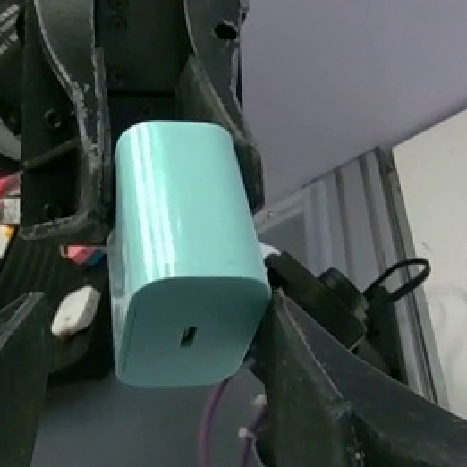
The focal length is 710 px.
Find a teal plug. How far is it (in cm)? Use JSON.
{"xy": [186, 260], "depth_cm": 13.2}
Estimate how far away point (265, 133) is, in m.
0.751
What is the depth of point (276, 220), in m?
0.789
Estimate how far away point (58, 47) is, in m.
0.202
